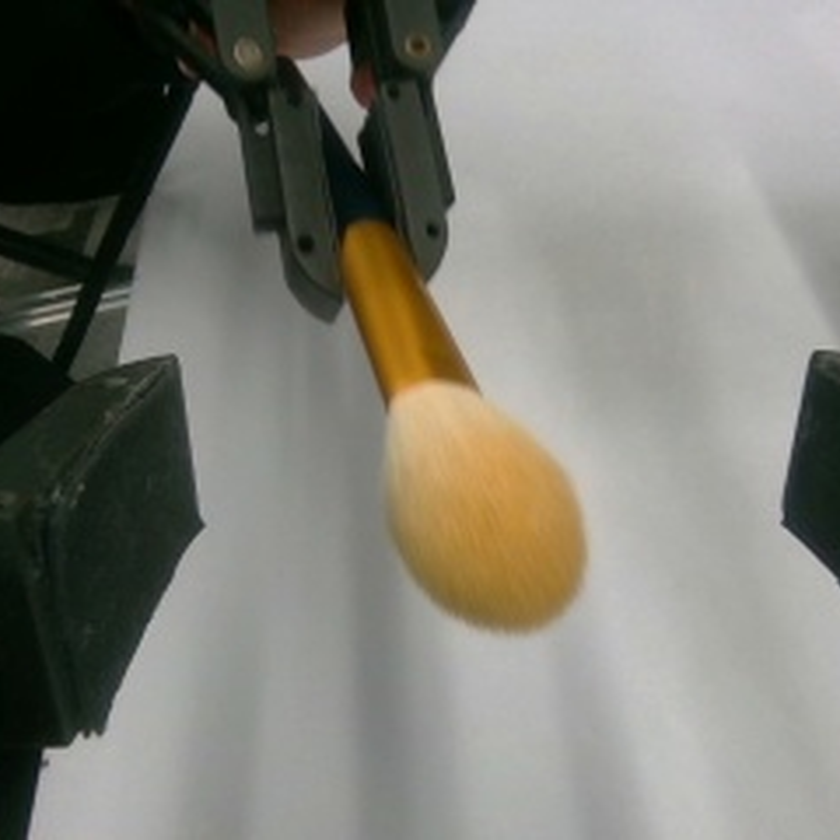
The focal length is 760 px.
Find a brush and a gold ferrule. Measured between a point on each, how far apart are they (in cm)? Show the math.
Brush: pixel (481, 498), depth ≈ 9.1 cm
Gold ferrule: pixel (414, 355), depth ≈ 11.0 cm
Offset in the image plane ≈ 2.1 cm
Depth offset = 11.0 − 9.1 = 1.9 cm
Straight-line distance = √(offset in the image plane² + depth offset²) = √(2.1² + 1.9²) = 2.8 cm
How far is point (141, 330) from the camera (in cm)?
30.8
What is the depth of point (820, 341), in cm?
24.6
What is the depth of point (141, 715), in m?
0.214
